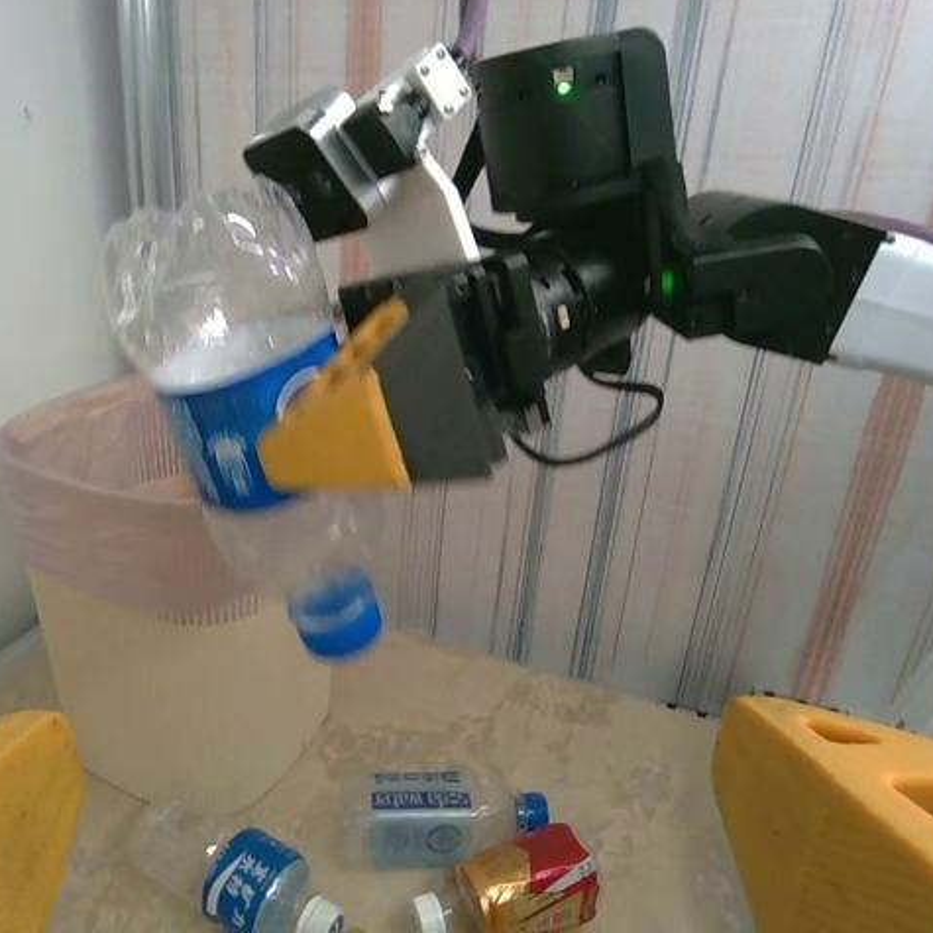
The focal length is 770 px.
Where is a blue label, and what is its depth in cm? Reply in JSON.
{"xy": [254, 859], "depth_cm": 51.7}
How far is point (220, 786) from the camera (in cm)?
60.6
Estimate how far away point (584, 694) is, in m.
0.787
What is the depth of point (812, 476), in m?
0.712
